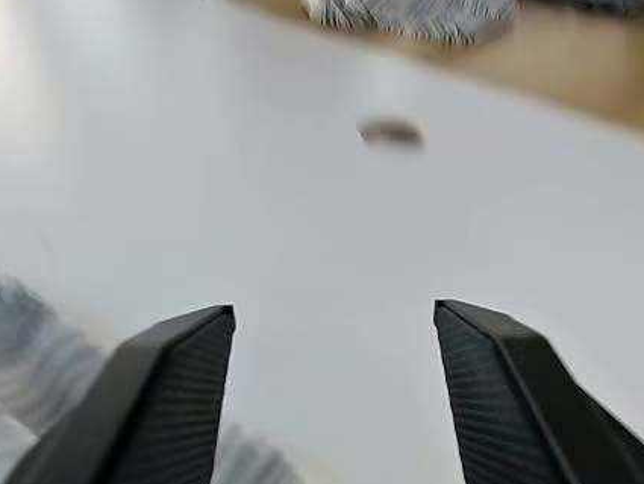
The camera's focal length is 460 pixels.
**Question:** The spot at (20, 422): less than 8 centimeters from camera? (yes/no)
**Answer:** No.

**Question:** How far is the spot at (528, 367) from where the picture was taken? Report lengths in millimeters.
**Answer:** It's 66 millimeters away.

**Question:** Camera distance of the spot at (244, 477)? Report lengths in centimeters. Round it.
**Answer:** Depth: 13 centimeters.

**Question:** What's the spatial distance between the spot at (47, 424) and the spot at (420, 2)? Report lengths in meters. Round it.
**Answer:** Somewhere around 0.56 meters.

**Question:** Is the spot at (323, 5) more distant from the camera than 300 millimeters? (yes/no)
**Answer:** Yes.

